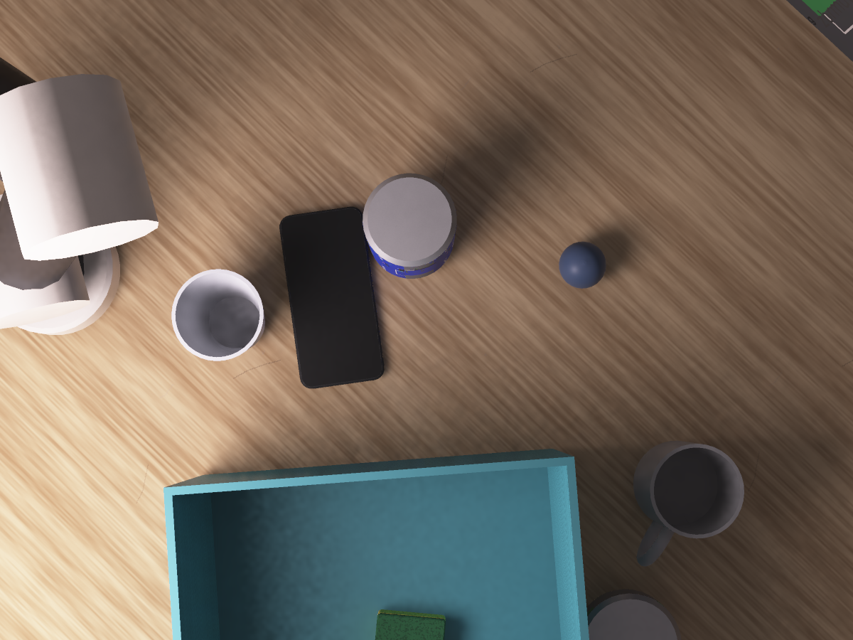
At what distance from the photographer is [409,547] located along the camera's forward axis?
113.1 cm

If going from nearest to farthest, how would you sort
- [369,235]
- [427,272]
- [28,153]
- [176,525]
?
1. [28,153]
2. [176,525]
3. [369,235]
4. [427,272]

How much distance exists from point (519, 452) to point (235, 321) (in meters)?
0.27

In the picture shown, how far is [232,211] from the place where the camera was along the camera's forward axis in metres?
1.15

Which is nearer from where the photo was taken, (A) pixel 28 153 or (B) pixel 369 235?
(A) pixel 28 153

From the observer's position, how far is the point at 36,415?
1141 millimetres

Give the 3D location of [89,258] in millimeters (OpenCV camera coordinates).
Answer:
(-282, -52, 1114)

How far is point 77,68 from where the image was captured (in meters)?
1.16

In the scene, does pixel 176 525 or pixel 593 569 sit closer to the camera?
pixel 176 525

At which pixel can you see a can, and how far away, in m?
(410, 225), 1.040 m

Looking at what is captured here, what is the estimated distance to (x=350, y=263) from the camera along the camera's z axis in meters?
1.14

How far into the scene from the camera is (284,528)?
3.713ft

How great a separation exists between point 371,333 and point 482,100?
0.736 feet

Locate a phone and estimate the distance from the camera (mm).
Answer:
(331, 298), 1139 mm

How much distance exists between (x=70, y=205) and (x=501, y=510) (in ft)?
1.67

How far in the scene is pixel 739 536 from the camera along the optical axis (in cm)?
113.3

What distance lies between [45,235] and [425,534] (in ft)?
1.58

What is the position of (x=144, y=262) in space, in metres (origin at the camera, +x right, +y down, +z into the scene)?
(-0.243, -0.050, 1.149)

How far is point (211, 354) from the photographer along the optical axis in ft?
3.48
